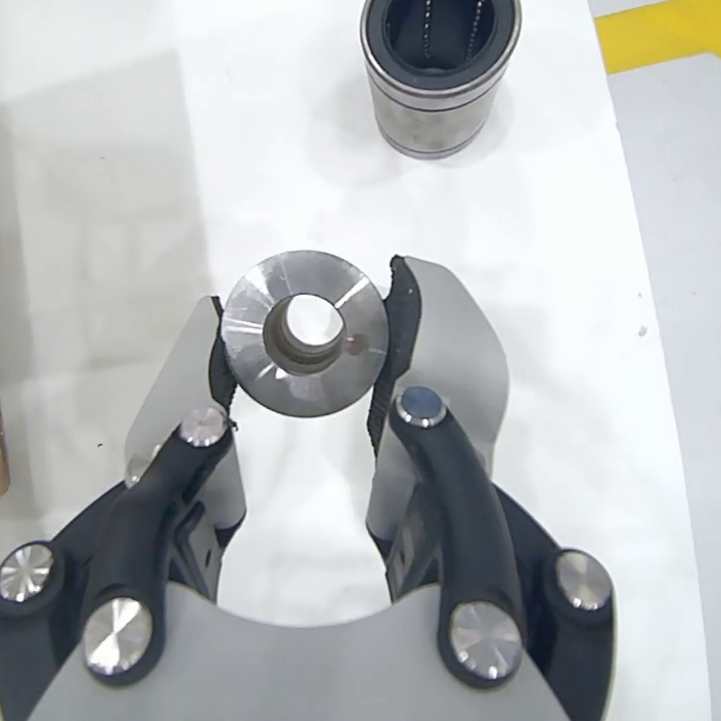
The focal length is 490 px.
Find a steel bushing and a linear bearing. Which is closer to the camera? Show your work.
Steel bushing: pixel (345, 297), depth: about 10.7 cm
Linear bearing: pixel (441, 88), depth: about 15.2 cm
Compare the depths: 10.7 < 15.2
Closer: steel bushing
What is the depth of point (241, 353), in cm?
10.3
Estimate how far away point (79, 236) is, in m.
0.260
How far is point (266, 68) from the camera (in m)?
0.238
